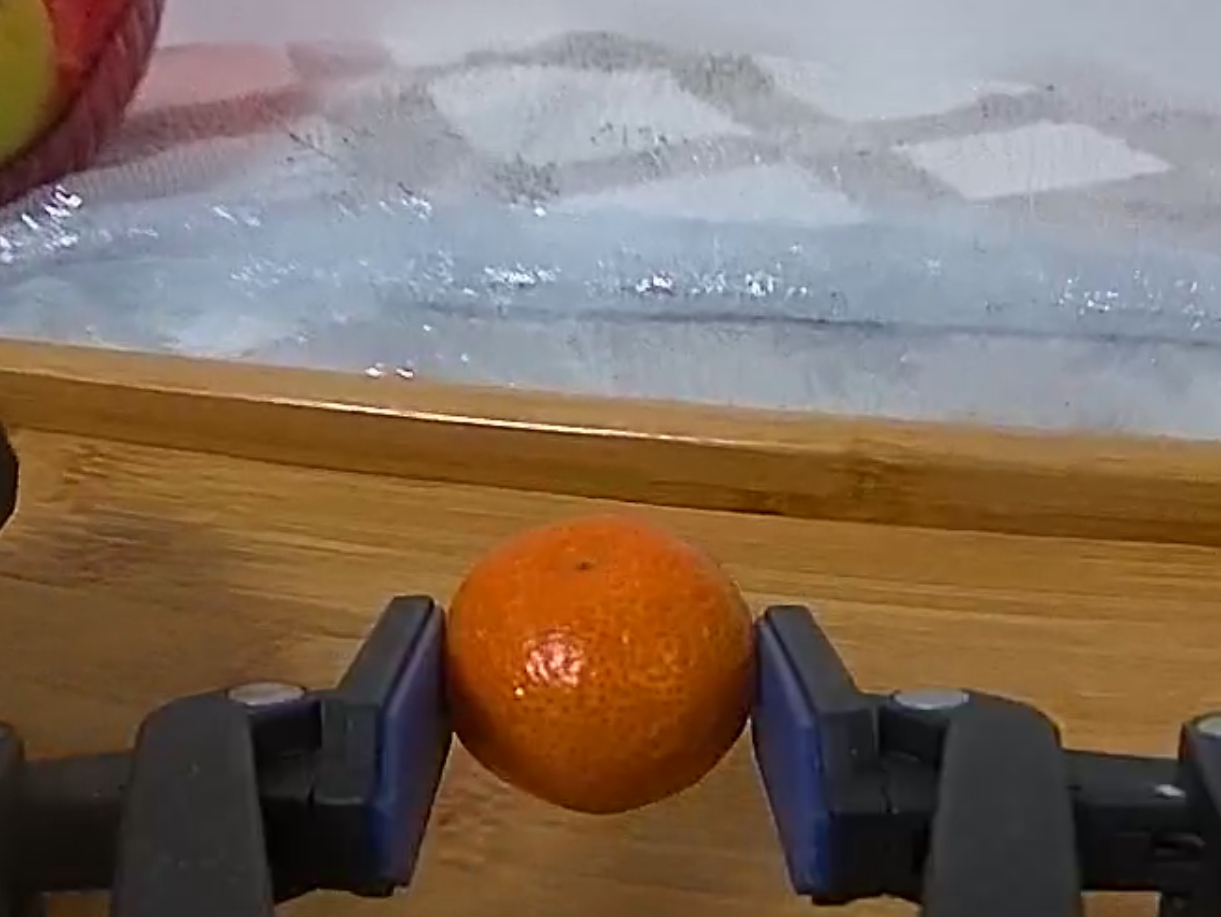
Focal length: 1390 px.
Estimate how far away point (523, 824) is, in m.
0.198
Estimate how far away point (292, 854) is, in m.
0.096
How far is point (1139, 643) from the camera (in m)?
0.218
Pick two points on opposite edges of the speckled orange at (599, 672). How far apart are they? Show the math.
Physical size: about 3.1 cm
Edge pixels: (585, 518), (612, 814)
Apparent size = sqrt((612 - 585)^2 + (814 - 518)^2) = 297 px
